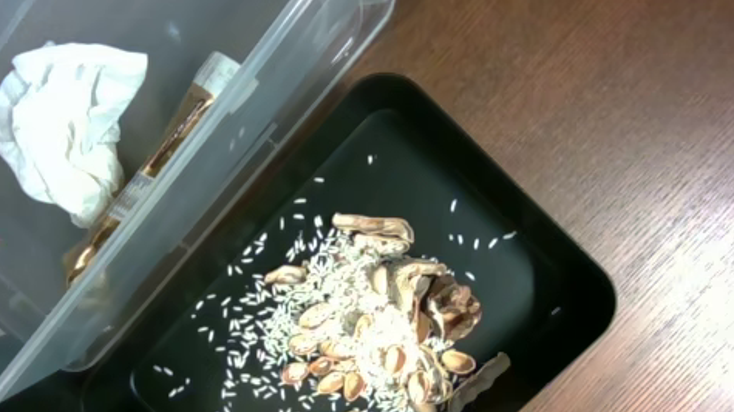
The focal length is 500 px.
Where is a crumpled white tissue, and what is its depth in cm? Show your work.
Pixel: (68, 108)
Opposite edges: (40, 201), (75, 44)
Size in the image = √((75 − 40)² + (201 − 44)²) = 161 px
True size ≈ 9.1 cm
Distance = focal length × true size ÷ size in the image = 500 × 9.1 ÷ 161 = 28.3 cm
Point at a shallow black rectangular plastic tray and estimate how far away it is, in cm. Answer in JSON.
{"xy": [541, 287], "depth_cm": 30.1}
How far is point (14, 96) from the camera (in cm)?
28.1
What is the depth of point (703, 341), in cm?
29.9
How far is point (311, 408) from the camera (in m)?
0.32
